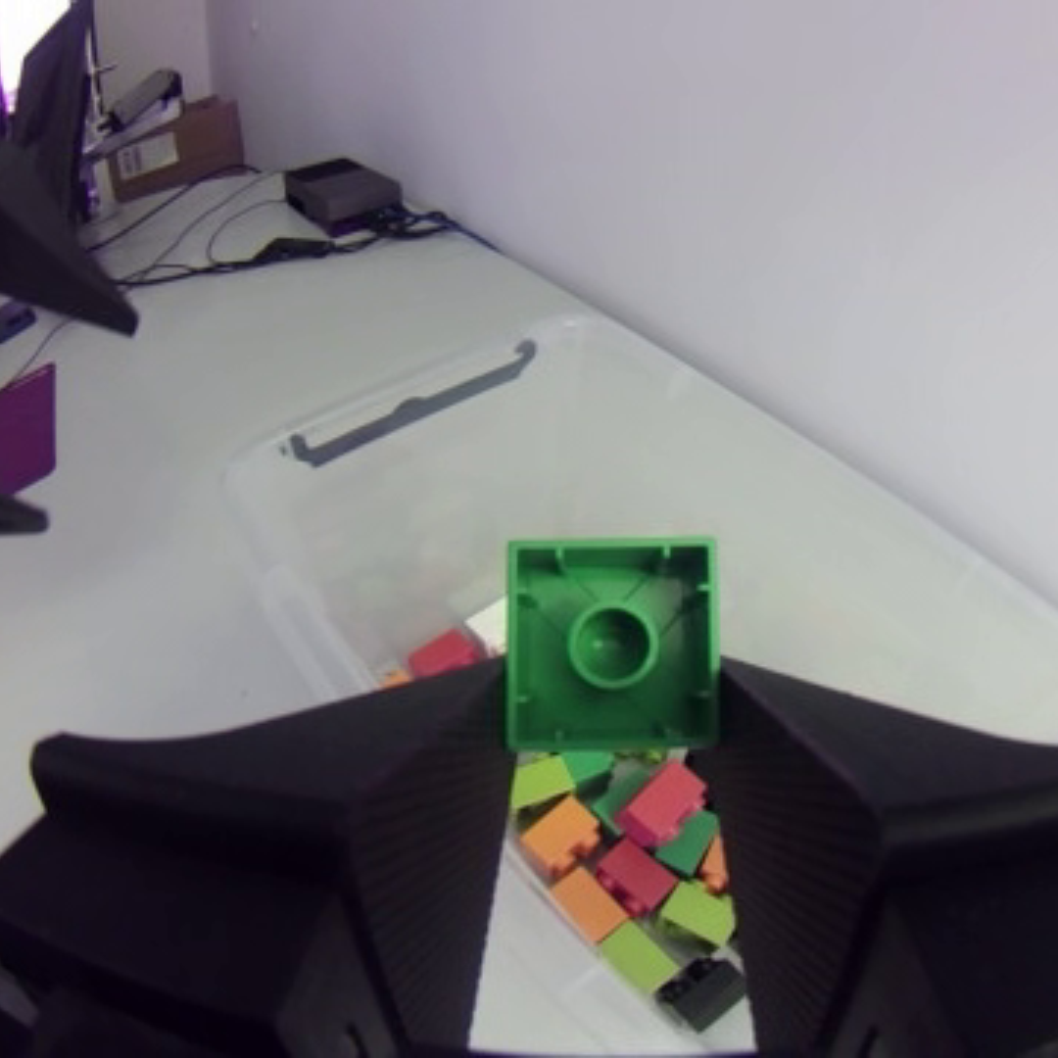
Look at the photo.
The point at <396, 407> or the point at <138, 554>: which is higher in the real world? the point at <396, 407>
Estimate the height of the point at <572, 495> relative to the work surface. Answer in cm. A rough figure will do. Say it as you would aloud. eight centimetres
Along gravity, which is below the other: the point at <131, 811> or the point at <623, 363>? the point at <623, 363>
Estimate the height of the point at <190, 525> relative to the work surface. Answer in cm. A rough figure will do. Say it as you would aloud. zero centimetres
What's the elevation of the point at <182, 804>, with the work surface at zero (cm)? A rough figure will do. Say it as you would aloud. twenty-nine centimetres
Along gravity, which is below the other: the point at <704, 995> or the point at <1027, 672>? the point at <704, 995>
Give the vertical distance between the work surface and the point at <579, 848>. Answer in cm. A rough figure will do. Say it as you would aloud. three centimetres
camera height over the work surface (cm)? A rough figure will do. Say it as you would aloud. thirty-three centimetres
